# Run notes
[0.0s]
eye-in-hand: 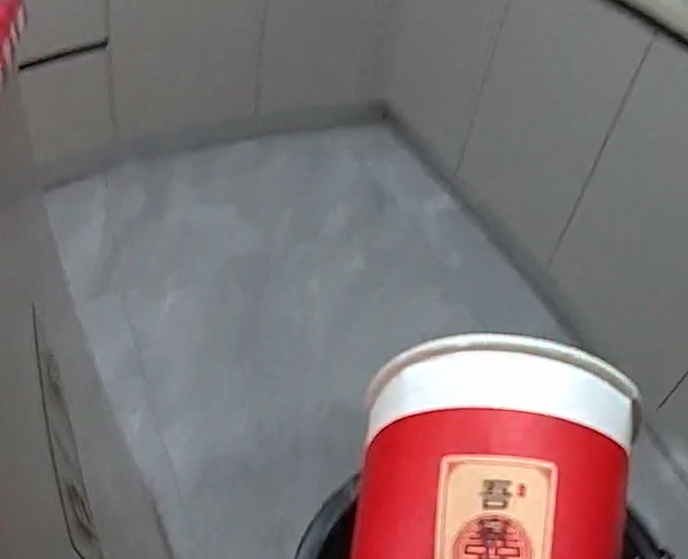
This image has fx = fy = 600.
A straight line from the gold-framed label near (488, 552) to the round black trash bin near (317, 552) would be 24.8 cm long.
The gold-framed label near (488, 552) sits 9.2 cm from the camera.
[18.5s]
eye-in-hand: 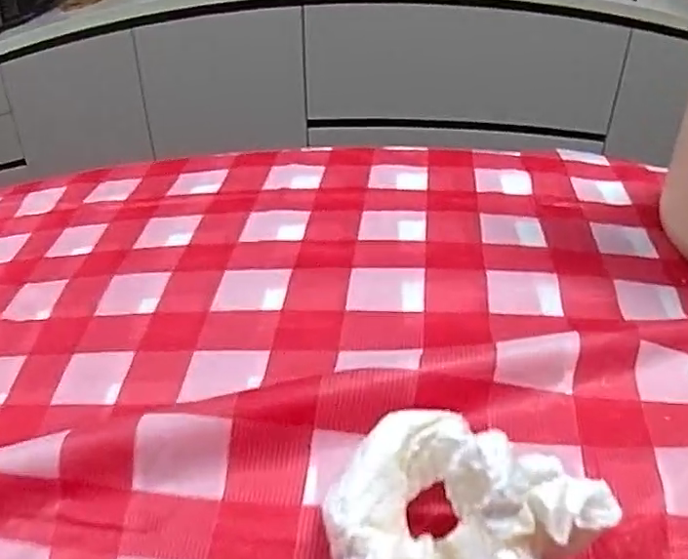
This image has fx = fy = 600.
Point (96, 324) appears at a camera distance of 27.2 cm.
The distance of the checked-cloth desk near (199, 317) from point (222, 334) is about 1.8 cm.
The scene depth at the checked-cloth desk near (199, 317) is 26.7 cm.
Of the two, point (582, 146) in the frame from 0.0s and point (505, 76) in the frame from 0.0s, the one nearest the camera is point (582, 146) in the frame from 0.0s.
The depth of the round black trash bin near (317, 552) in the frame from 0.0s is 31.2 cm.
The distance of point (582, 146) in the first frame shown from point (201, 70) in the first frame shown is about 106.6 cm.
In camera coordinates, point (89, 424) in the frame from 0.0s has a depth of 50.6 cm.
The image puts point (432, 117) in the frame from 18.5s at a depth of 146.2 cm.
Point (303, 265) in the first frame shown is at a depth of 147.2 cm.
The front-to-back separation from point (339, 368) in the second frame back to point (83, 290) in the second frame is 6.3 cm.
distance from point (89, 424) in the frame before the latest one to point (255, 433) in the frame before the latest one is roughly 64.0 cm
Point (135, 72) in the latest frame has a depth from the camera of 143.7 cm.
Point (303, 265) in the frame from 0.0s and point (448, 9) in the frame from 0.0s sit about 79.4 cm from each other.
